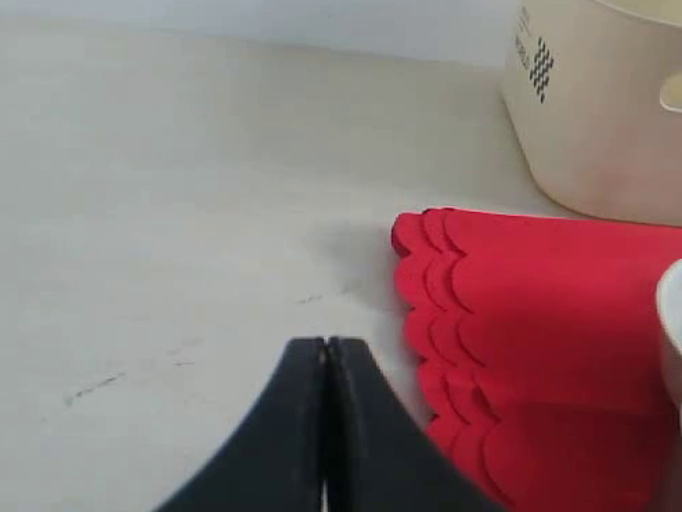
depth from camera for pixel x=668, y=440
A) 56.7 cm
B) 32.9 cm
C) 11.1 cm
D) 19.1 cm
B
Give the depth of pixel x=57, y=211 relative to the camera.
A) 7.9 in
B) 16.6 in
B
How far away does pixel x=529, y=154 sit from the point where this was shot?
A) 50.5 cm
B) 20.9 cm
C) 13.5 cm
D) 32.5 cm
A
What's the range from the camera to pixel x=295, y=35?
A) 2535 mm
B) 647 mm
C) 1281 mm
B
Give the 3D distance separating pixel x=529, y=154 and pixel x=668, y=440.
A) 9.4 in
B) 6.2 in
A
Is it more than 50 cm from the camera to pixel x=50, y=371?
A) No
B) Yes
A
